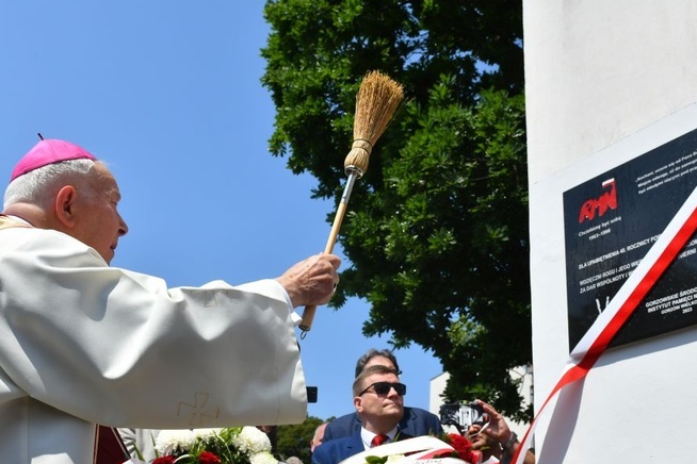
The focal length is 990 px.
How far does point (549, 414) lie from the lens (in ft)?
14.5

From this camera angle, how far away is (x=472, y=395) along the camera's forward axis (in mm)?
10608

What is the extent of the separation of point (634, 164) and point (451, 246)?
20.8 ft

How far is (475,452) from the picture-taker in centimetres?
436

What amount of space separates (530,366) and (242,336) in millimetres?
8297

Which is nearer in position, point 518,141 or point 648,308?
point 648,308

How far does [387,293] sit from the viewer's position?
11362 millimetres

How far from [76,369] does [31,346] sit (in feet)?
0.55

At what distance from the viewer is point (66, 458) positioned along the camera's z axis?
3230 millimetres

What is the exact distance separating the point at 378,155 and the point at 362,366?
594 centimetres

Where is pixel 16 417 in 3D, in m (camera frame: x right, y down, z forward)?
(-1.09, 0.61, 3.26)

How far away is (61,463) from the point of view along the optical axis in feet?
10.5

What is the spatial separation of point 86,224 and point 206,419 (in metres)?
1.01

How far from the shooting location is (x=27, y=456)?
320 centimetres

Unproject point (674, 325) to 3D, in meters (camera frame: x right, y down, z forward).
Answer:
(1.25, 0.36, 3.76)

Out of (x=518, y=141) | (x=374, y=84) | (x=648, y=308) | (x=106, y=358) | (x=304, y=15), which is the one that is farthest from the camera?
(x=304, y=15)

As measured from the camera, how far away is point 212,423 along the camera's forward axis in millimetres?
3463

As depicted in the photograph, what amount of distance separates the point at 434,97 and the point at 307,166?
2.16 meters

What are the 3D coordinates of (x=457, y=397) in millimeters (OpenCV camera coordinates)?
(1198, 1818, 10782)

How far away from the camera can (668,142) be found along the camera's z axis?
3.97 metres

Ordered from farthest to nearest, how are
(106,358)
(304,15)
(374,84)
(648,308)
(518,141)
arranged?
(304,15), (518,141), (374,84), (648,308), (106,358)

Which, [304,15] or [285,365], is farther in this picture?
[304,15]

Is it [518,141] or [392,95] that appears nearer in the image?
[392,95]
